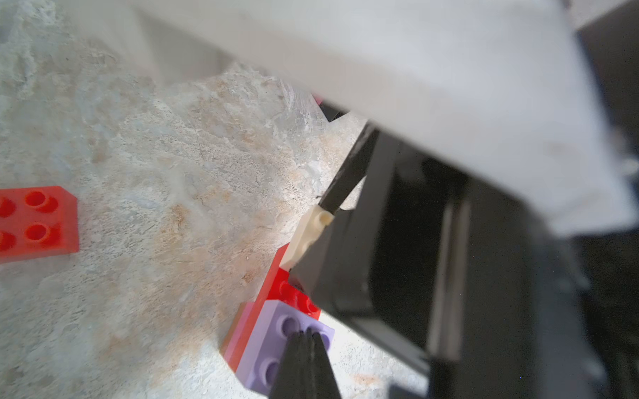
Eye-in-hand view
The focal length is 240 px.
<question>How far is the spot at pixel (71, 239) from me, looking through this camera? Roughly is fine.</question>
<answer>5 inches from the camera.</answer>
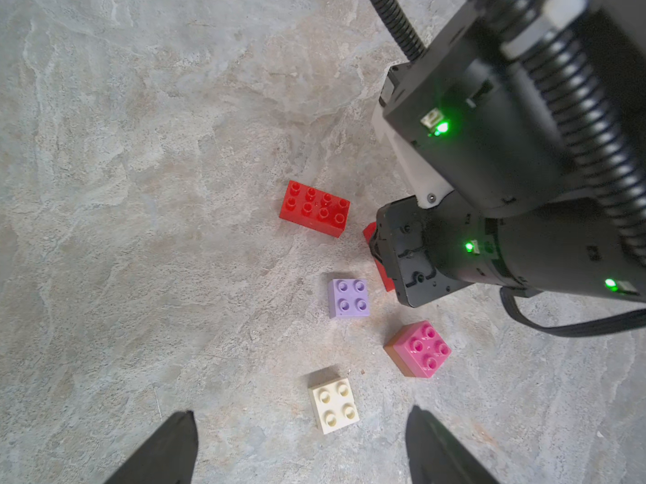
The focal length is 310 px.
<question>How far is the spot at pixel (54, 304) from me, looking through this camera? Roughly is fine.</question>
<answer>9 inches from the camera.</answer>
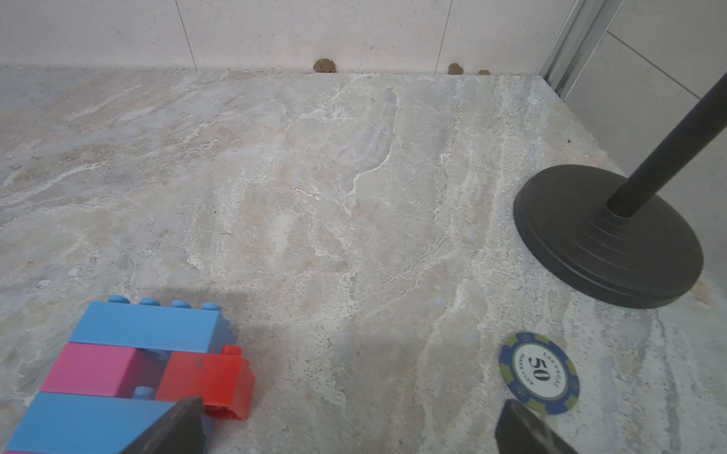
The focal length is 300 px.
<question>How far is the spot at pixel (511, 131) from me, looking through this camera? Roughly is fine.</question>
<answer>12 inches from the camera.</answer>
